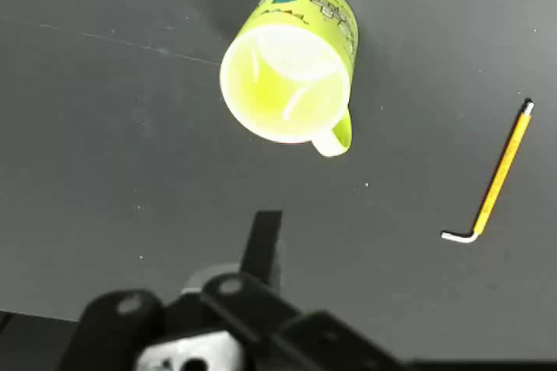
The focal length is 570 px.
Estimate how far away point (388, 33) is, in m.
0.445
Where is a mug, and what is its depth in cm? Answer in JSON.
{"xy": [287, 65], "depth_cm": 45.7}
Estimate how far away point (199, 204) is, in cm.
56.6
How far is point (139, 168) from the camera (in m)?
0.547
